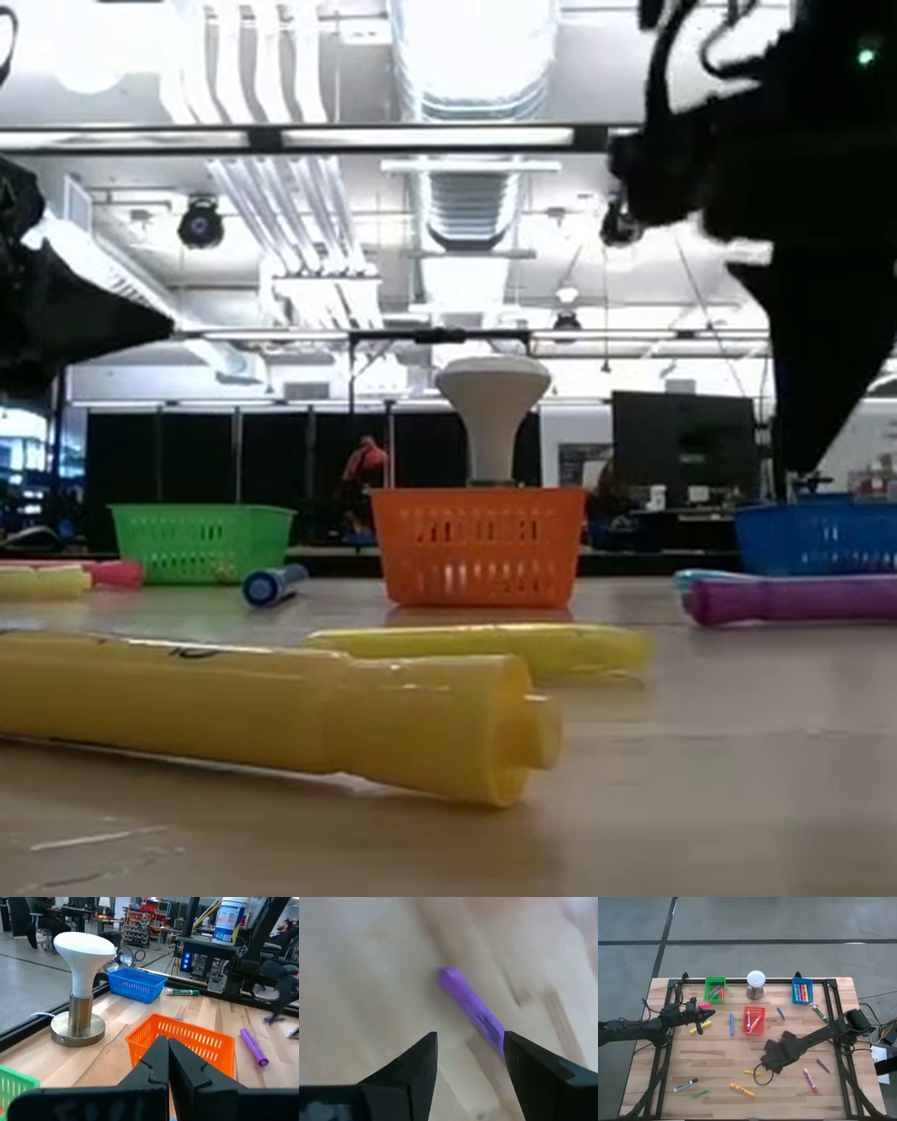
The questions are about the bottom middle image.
| range to the point at (378,1024) (cm) | 16 |
| the point at (384,1001) camera distance (cm) | 16 |
| sensor-to-point at (501,1051) distance (cm) | 19 |
| camera range to the purple marker near (471,1012) (cm) | 18 |
